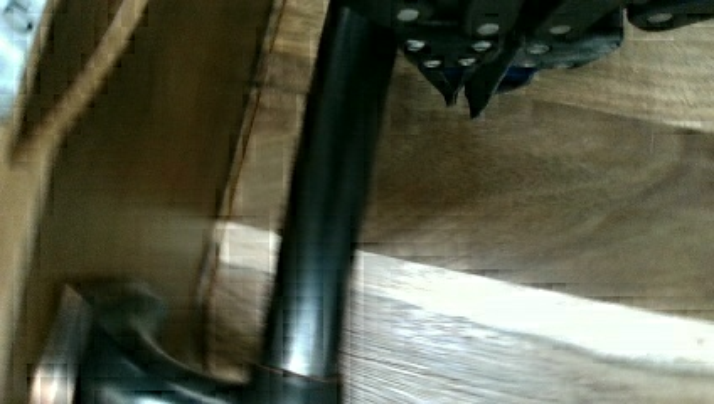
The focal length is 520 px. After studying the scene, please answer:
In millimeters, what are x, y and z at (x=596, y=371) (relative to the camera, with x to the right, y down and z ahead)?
(83, 62, 186)

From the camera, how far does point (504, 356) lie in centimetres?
18.9

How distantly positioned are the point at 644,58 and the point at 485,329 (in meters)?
0.124

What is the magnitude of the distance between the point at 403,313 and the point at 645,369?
0.289 feet

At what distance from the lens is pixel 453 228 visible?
198 mm

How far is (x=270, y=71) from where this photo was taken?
0.214 meters

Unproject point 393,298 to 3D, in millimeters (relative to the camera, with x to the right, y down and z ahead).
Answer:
(11, 38, 195)

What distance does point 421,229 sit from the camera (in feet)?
0.652

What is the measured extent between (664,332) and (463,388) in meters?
0.075

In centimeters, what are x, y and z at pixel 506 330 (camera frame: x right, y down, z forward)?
(5.2, 4.9, 19.0)

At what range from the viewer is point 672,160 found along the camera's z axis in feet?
0.651

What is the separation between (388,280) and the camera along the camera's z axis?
0.643ft

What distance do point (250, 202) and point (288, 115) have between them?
39mm

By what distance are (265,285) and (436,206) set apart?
0.072 meters

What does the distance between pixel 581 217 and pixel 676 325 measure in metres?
0.050

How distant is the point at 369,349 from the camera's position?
0.630ft

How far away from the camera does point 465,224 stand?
19.8 cm

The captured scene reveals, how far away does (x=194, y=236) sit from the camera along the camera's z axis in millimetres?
190
